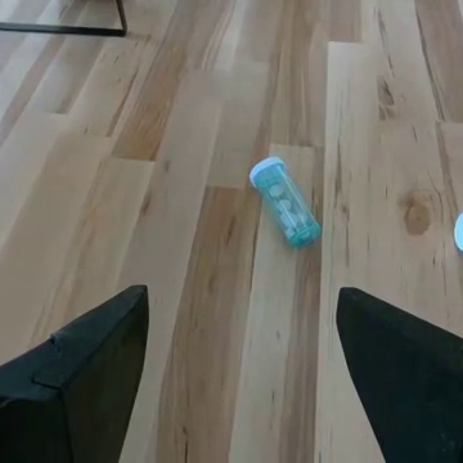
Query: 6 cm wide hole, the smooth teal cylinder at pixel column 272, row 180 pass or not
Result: Yes
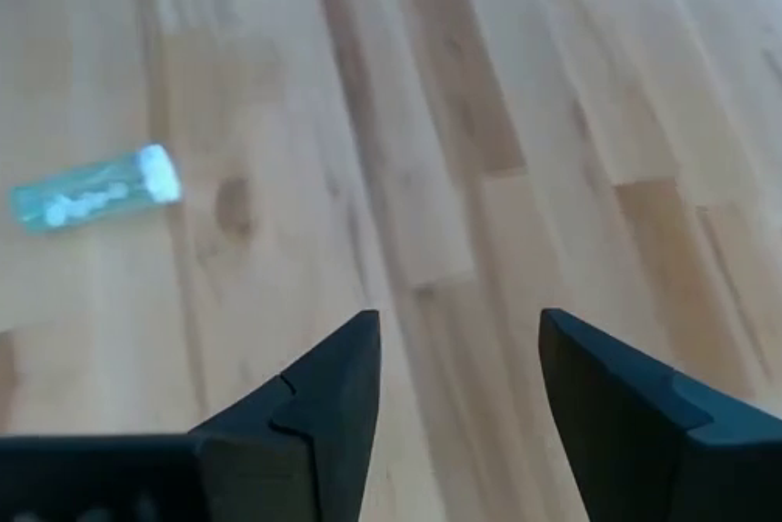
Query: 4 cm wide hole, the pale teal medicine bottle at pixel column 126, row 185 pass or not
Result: Yes
